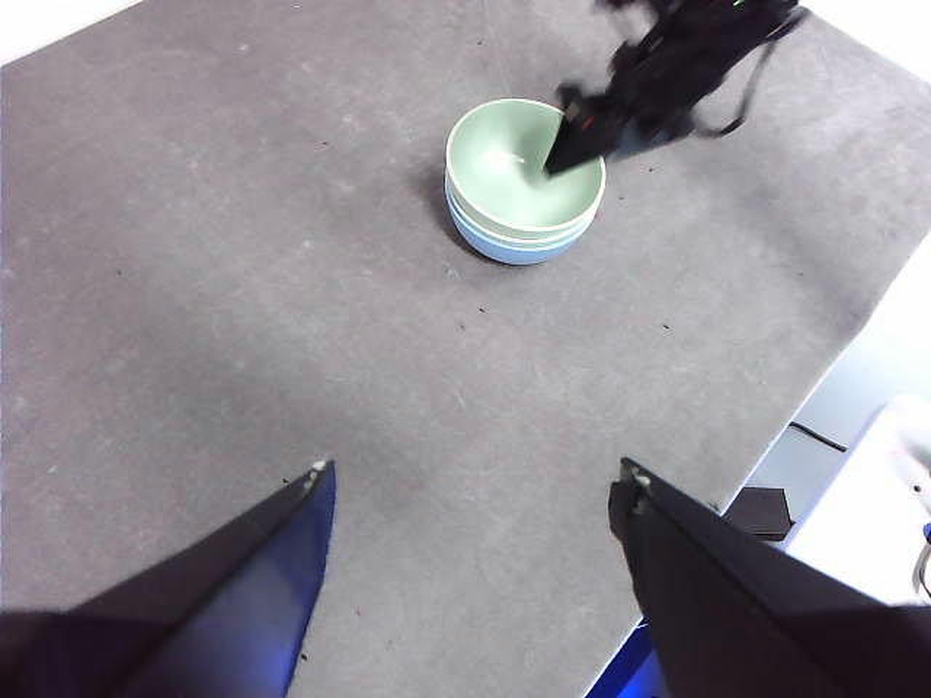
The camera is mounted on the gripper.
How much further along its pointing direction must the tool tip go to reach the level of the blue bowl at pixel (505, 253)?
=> Around 0.446 meters.
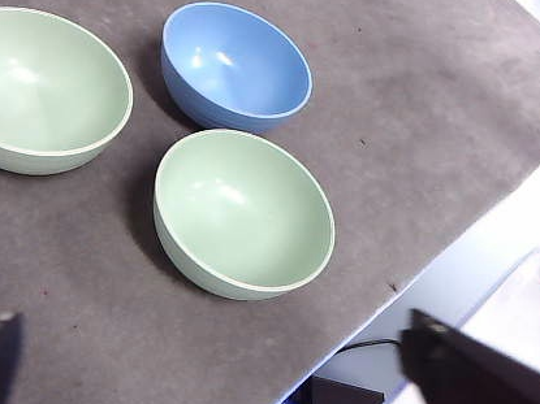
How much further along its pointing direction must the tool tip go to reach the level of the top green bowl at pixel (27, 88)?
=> Around 0.343 meters.
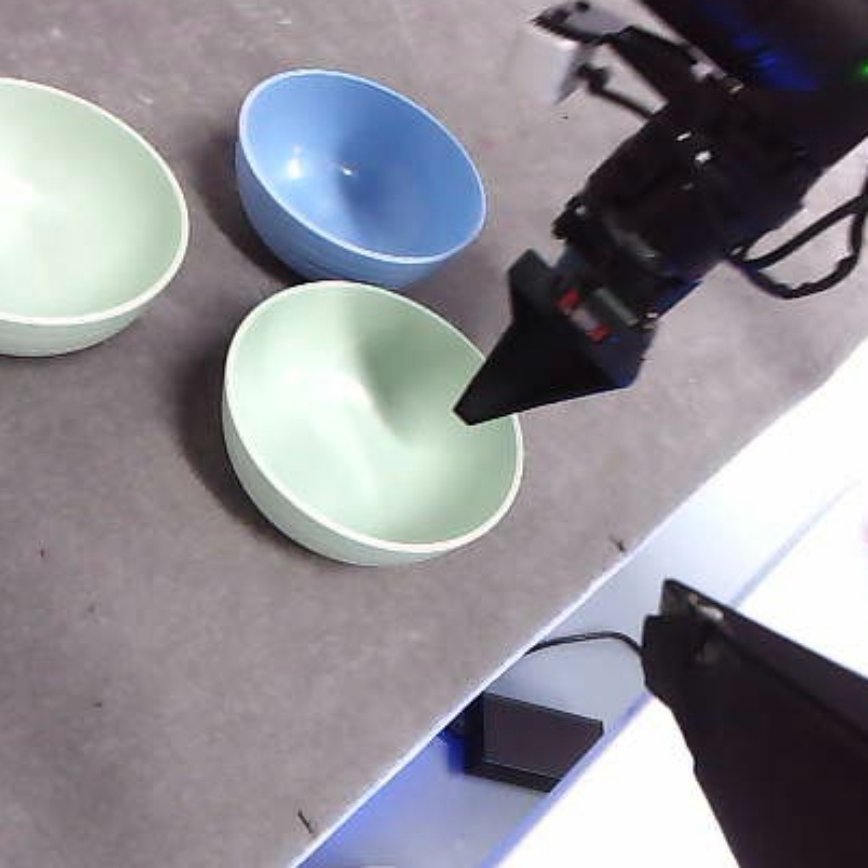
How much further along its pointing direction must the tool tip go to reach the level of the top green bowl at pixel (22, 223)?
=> Around 0.340 meters.
